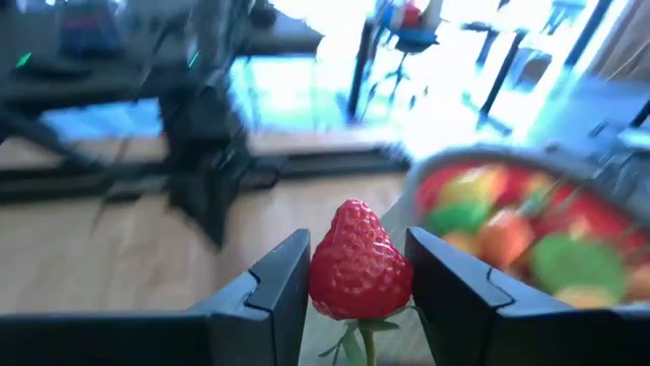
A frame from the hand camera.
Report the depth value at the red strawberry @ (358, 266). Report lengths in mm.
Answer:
83 mm
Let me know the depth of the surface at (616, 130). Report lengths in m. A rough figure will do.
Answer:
2.83 m
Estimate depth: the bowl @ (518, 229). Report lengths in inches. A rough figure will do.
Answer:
8 in
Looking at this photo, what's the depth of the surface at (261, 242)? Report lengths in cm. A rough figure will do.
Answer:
48 cm
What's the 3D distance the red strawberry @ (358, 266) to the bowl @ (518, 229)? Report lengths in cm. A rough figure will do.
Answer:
17 cm
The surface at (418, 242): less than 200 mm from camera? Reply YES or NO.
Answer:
YES
